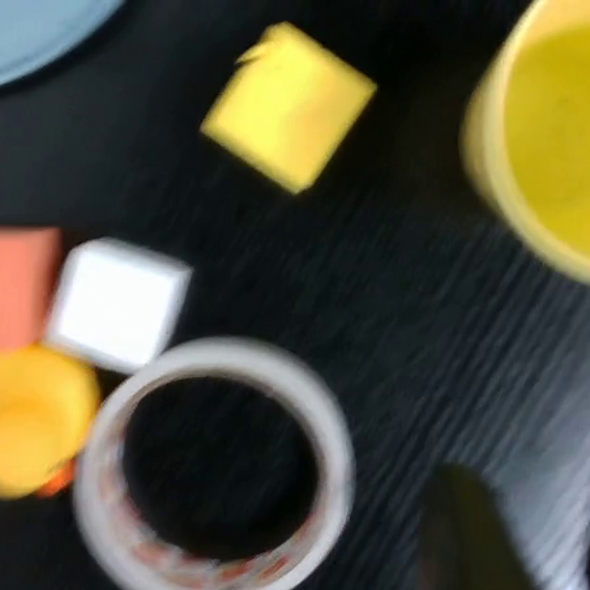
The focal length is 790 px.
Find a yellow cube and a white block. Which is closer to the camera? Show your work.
Yellow cube: pixel (293, 101), depth ≈ 22.5 cm
White block: pixel (119, 296), depth ≈ 27.8 cm
Depths: 22.5 < 27.8
Closer to the camera: yellow cube
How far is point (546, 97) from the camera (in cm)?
26.9
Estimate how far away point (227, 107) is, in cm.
22.7
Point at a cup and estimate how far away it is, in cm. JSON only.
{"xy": [554, 142], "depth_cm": 27.0}
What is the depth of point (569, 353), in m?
0.28
